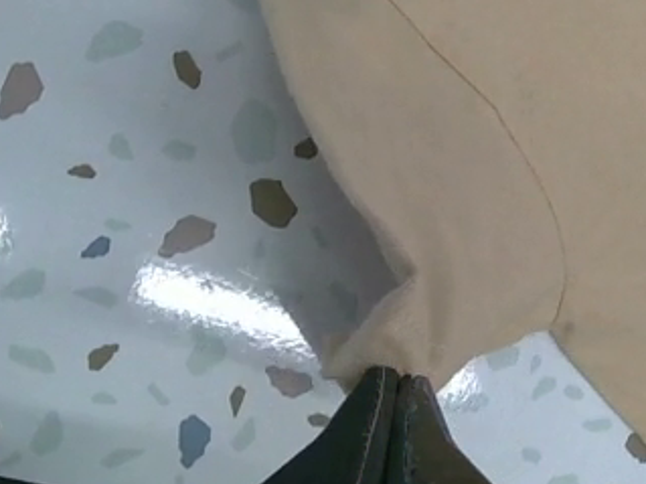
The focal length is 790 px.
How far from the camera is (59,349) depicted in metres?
0.302

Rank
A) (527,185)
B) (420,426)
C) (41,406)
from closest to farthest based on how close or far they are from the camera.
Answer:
(420,426), (41,406), (527,185)

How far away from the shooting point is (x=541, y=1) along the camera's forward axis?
1.047ft

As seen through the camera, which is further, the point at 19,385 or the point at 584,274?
the point at 584,274

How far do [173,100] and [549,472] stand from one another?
23.9 centimetres

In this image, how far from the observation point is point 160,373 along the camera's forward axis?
313 mm

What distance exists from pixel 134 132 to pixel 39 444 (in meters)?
0.120

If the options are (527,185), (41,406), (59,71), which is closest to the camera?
(59,71)

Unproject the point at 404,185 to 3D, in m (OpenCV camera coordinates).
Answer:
(0.033, -0.023, 0.318)

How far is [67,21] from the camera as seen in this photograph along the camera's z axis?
0.281 m

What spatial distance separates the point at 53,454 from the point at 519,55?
24.0 cm

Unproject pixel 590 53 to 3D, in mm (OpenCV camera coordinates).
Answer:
(115, -82, 329)

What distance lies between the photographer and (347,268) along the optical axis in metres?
0.322

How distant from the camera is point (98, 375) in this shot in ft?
1.008

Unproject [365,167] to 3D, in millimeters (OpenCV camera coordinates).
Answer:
(17, -29, 313)

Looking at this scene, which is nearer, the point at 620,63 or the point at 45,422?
the point at 45,422

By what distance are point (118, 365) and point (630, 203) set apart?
230 millimetres

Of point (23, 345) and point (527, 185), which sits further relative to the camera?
point (527, 185)

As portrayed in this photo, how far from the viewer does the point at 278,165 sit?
30.8cm

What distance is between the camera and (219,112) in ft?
0.981

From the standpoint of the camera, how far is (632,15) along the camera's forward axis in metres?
0.330

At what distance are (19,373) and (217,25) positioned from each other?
14.4cm
